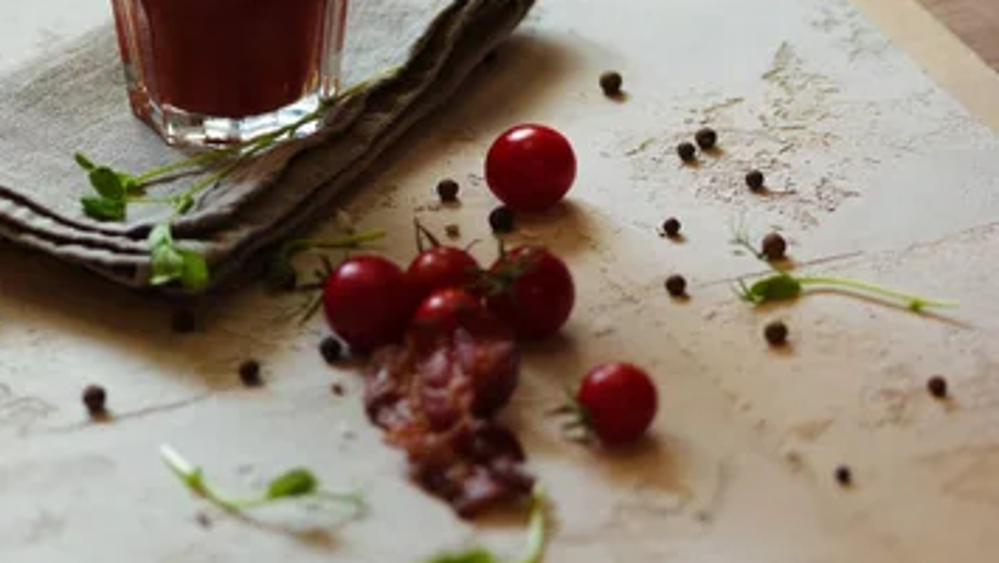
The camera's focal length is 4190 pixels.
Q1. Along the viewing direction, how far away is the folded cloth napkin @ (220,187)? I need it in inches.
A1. Approximately 48.0in.

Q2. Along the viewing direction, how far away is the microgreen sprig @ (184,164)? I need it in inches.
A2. Approximately 49.0in.

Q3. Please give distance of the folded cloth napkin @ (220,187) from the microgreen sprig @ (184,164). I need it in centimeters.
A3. Approximately 2.7cm.

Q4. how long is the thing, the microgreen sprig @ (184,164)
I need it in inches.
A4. Approximately 3.8in.

